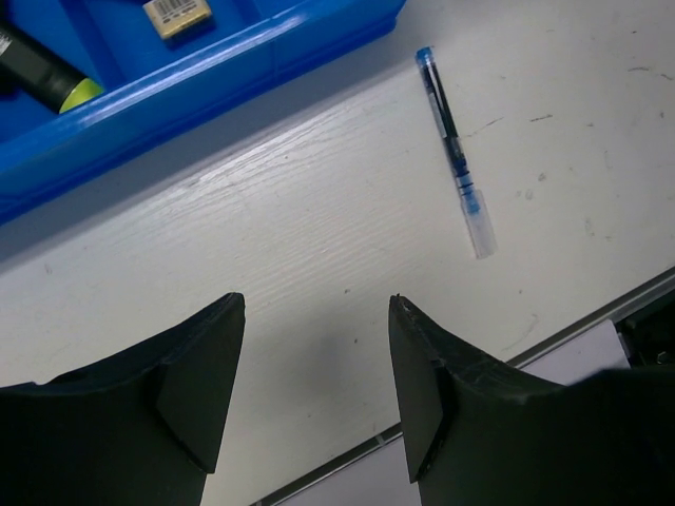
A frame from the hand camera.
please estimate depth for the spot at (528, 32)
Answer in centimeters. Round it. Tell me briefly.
28 cm from the camera.
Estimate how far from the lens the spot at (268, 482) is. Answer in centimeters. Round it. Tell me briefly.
28 cm or so.
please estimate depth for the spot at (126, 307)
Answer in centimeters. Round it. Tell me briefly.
Estimated at 26 cm.
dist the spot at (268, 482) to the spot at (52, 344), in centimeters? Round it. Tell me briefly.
Around 17 cm.
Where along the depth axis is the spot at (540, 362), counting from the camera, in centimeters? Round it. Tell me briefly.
Looks like 29 cm.
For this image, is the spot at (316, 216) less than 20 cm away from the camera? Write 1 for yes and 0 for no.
0
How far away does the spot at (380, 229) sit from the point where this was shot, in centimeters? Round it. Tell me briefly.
Depth: 28 cm.
